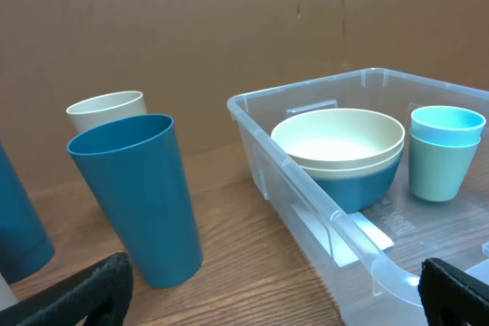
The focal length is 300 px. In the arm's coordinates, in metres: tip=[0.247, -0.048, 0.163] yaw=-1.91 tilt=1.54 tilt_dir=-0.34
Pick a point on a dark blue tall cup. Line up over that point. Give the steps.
Dark blue tall cup: pixel (136, 199)
Going straight down, the gripper lands: below the image
Error right in the image ≈ -0.126 m
Error up in the image ≈ 0.139 m
Image right, in the arm's axes = (cos(yaw), sin(yaw)) = (cos(-1.91), sin(-1.91)) = (-0.333, -0.943)
Image up, in the arm's axes = (-sin(yaw), cos(yaw)) = (0.943, -0.333)
Move = error right × image right + error up × image up = -0.126 × (-0.333, -0.943) + 0.139 × (0.943, -0.333) = (0.173, 0.073) m
Goal = tip + move = (0.247, -0.048) + (0.173, 0.073) = (0.420, 0.025) m
Distance to move = √(0.173² + 0.073²) = 0.188 m
Already lined up (within 0.02 m)? 0.188 ≥ 0.02, so no
